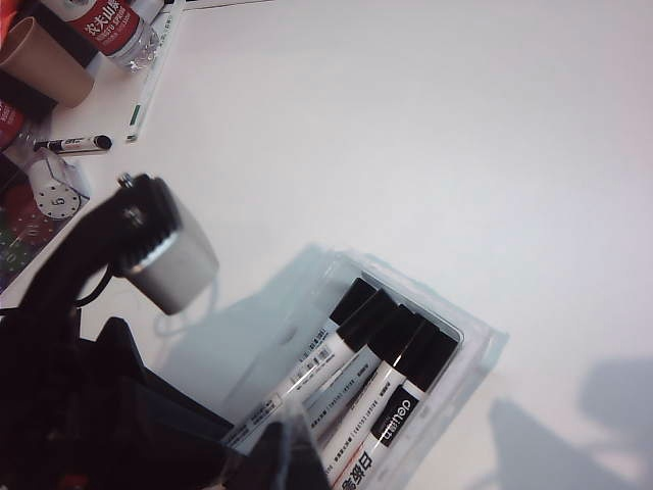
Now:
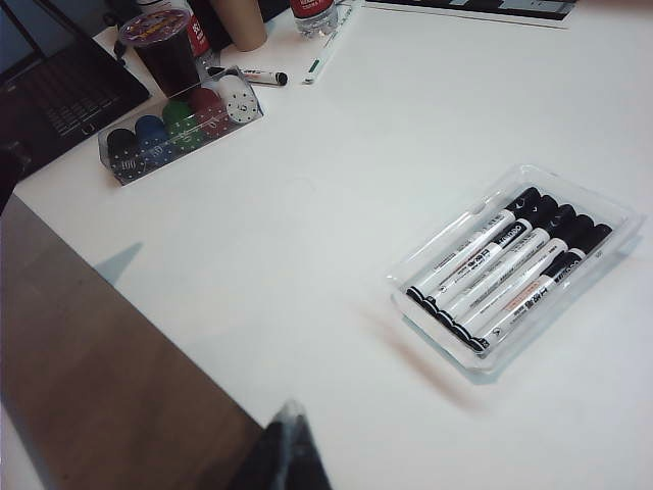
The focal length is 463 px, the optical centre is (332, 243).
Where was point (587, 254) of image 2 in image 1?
[425, 392]
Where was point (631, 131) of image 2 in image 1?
[486, 143]
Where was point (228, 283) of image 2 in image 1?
hidden
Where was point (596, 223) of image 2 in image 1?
[441, 330]
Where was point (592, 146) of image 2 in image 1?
[439, 180]
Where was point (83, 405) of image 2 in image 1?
out of view
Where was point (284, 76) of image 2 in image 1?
[104, 139]
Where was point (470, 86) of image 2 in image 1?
[299, 107]
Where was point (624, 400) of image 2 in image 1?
out of view
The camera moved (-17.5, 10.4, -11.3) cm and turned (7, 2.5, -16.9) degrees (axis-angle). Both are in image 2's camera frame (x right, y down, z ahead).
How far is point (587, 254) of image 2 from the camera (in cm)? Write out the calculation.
Match in image 1: (425, 392)
Lens distortion: small
With the camera's turn undone = (425, 392) rotated by (-7, -2.5, 16.9) degrees = (351, 475)
Disparity in x = 351 - 587 = -236 px
Pixels from centre = 351 - 332 = 19 px
Depth = (focal length × move right - pixels from centre × move ahead) / disparity = (463 × (-17.5) - 19 × (-11.3)) / (-236) = (-8102.5 - (-214.7)) / (-236) = -7887.8 / (-236) = 33.4 cm
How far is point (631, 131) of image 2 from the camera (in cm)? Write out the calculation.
Match in image 1: (486, 143)
Lens distortion: small
With the camera's turn undone = (486, 143) rotated by (-7, -2.5, 16.9) degrees = (476, 246)
Disparity in x = 476 - 631 = -155 px
Pixels from centre = 476 - 332 = 144 px
Depth = (focal length × move right - pixels from centre × move ahead) / disparity = (463 × (-17.5) - 144 × (-11.3)) / (-155) = (-8102.5 - (-1627.2)) / (-155) = -6475.3 / (-155) = 41.8 cm
